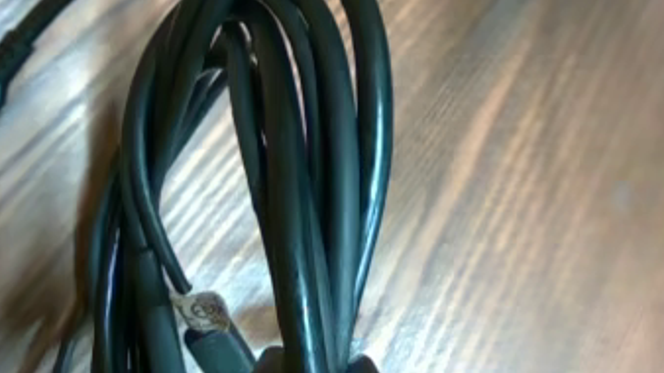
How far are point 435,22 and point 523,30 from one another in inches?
1.83

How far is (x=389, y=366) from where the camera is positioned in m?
0.233

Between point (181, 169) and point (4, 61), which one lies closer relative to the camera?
point (4, 61)

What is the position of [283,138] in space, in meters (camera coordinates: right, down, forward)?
(-0.006, -0.006, 0.084)

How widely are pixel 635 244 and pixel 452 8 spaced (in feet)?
0.518

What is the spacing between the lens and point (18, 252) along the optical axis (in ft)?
0.534

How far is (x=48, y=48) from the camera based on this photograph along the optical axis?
0.161 metres

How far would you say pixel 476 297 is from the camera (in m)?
0.254

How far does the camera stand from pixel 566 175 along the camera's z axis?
0.276 metres

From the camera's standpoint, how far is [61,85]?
0.537 feet

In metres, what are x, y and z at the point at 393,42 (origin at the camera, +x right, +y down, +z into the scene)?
(0.021, -0.050, 0.220)

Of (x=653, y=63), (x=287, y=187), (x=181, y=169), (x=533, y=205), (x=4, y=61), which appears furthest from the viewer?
(x=653, y=63)

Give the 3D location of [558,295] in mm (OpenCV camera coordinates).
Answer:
(99, 47, 281)

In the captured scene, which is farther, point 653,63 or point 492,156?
point 653,63

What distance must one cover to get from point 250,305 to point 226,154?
48 millimetres

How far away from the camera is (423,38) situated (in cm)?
22.7

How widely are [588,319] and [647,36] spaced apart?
136 millimetres

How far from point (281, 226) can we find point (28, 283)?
0.113 m

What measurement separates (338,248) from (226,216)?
0.116 meters

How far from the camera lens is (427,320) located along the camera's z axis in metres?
0.241

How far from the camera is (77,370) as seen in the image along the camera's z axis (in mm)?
174

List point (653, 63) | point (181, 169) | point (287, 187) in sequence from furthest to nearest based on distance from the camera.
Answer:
point (653, 63) > point (181, 169) > point (287, 187)

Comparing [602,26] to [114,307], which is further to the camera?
[602,26]
